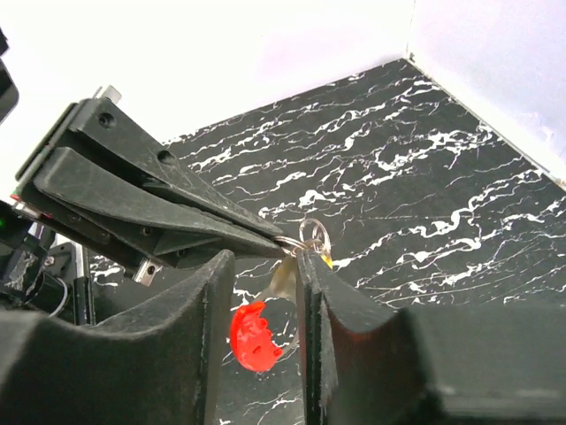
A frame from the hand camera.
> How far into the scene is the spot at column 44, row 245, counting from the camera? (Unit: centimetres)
Around 44.9 cm.
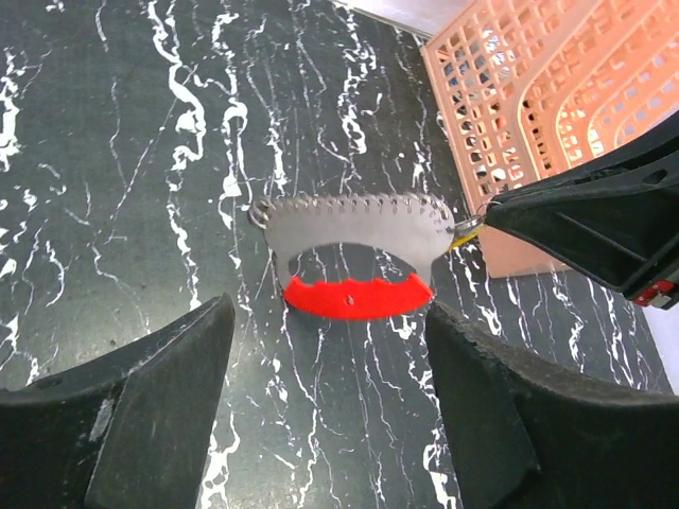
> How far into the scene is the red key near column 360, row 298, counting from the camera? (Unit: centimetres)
Around 29.5 cm.
